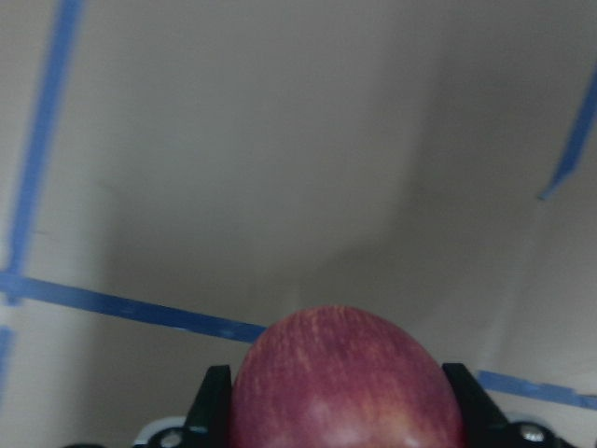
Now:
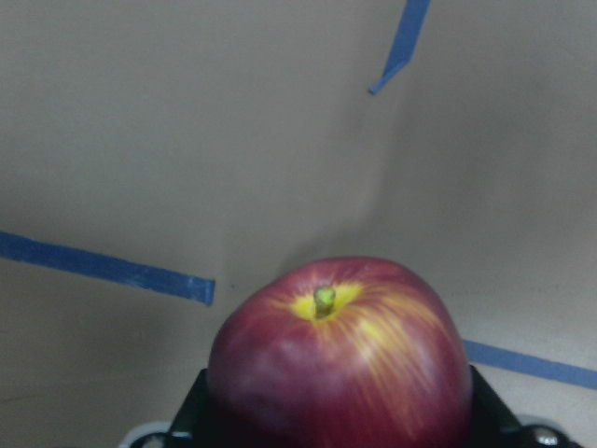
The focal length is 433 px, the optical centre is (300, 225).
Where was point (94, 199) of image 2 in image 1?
[321, 297]
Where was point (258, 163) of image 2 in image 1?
[446, 262]
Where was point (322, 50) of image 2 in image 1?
[501, 169]
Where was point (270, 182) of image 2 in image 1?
[456, 276]
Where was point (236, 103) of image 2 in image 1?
[430, 216]
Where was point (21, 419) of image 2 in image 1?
out of view
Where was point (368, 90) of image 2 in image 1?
[538, 197]
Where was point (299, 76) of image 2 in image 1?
[482, 190]
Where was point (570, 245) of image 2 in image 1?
out of view
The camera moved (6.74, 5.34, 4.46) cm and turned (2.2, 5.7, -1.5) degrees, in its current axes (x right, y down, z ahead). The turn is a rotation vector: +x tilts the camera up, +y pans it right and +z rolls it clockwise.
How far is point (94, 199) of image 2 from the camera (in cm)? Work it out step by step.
Same point in image 1: (321, 297)
Lens distortion: small
Corrected for the turn = (321, 297) rotated by (-2.2, -5.7, 1.5) degrees = (276, 314)
Parallax in x = 276 - 94 = 182 px
Pixels from centre = 276 - 300 = -24 px
Depth = (focal length · move right - pixels from centre · move ahead) / parallax = (433 · 6.74 - (-24) · 4.46) / 182 = (2918.42 - (-107.04)) / 182 = 3025.46 / 182 = 16.6 cm
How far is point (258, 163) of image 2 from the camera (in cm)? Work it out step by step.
Same point in image 1: (446, 262)
Lens distortion: small
Corrected for the turn = (446, 262) rotated by (-2.2, -5.7, 1.5) degrees = (399, 281)
Parallax in x = 399 - 258 = 141 px
Pixels from centre = 399 - 300 = 99 px
Depth = (focal length · move right - pixels from centre · move ahead) / parallax = (433 · 6.74 - 99 · 4.46) / 141 = (2918.42 - 441.54) / 141 = 2476.88 / 141 = 17.6 cm
